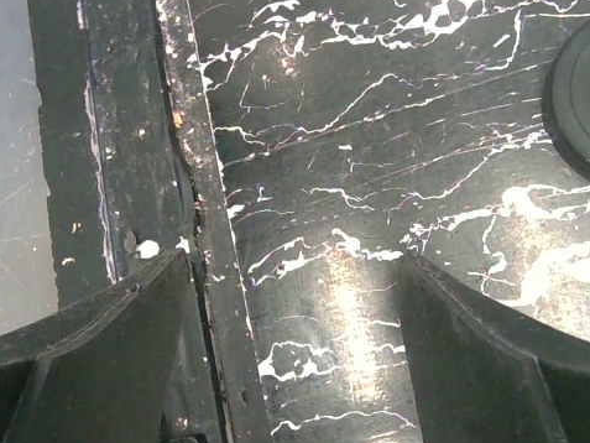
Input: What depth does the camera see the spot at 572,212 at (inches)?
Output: Approximately 10.5 inches.
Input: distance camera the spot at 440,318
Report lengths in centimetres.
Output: It's 10.5 centimetres away.
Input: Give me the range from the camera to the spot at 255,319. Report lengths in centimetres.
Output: Roughly 32.1 centimetres from the viewpoint.
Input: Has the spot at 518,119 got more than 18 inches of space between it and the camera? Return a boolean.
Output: False
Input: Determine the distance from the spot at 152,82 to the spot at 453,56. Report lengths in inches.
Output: My estimate is 8.9 inches.
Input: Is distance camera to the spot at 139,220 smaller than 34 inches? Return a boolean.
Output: True
